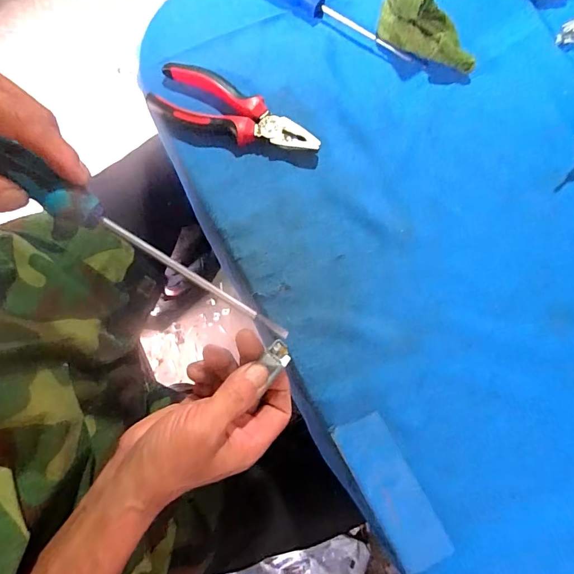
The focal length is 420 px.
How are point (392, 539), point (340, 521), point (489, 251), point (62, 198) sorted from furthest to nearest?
1. point (340, 521)
2. point (489, 251)
3. point (392, 539)
4. point (62, 198)

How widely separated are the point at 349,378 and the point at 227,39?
33.2 centimetres

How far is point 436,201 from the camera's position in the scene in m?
0.37

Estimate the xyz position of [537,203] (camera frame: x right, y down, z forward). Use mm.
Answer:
(220, -75, 377)

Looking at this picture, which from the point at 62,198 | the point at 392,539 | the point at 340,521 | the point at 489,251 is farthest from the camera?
the point at 340,521

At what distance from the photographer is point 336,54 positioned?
386 millimetres

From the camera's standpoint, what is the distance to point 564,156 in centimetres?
38.2

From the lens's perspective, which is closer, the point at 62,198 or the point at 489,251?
the point at 62,198

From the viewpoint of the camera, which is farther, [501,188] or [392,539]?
[501,188]

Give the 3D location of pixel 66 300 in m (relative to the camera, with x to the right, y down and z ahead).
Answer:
(-0.234, 0.014, 0.432)

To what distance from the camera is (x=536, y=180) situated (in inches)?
14.98

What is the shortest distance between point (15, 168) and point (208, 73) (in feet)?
0.67

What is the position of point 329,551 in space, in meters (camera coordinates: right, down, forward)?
(0.085, 0.540, 0.886)

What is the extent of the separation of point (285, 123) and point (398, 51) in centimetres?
13.4

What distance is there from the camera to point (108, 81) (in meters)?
1.09

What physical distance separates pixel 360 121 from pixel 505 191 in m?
0.14

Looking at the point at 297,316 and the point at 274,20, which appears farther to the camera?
the point at 274,20

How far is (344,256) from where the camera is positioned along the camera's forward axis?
0.36m

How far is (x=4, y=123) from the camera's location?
0.677 feet

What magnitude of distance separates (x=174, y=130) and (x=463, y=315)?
0.982 ft

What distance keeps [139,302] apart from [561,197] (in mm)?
461

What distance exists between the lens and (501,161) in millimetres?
381

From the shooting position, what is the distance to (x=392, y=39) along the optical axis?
38.3 centimetres
